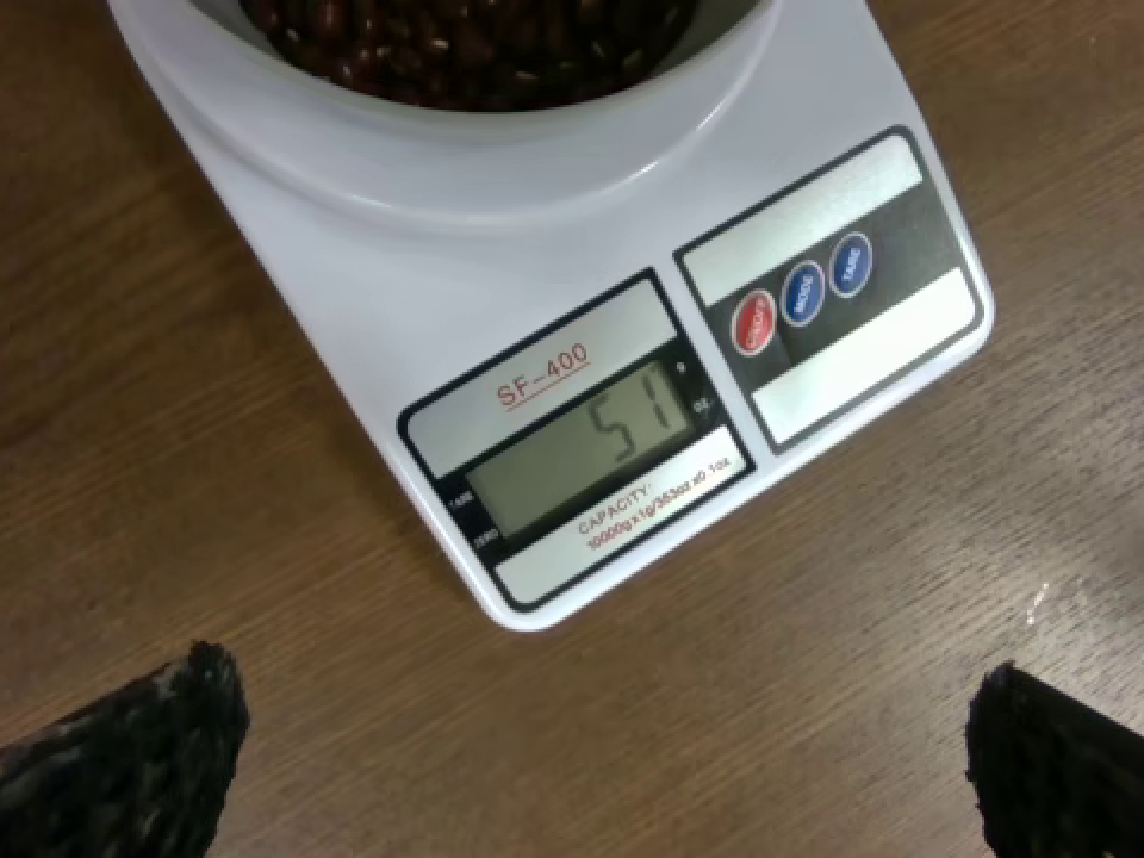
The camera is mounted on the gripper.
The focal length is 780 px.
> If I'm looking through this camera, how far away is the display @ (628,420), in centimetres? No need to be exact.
18 centimetres
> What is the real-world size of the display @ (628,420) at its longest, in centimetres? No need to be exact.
5 centimetres
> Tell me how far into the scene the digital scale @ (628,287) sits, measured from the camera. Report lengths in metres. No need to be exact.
0.18 metres
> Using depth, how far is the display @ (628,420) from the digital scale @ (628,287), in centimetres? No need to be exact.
3 centimetres
